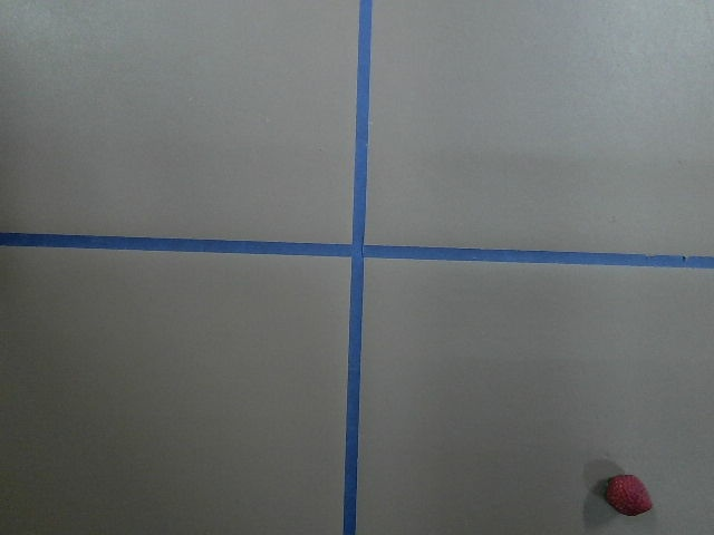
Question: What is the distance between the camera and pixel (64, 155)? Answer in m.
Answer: Roughly 0.401 metres.

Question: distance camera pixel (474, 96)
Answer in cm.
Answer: Roughly 41.3 centimetres from the viewpoint.

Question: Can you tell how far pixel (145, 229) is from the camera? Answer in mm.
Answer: Its depth is about 403 millimetres.

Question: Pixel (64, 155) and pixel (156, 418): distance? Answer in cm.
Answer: That's roughly 21.6 centimetres.

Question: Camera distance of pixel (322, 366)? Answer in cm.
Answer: The camera is 40.8 centimetres from pixel (322, 366).

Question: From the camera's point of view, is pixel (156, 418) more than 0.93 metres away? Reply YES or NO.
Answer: NO.

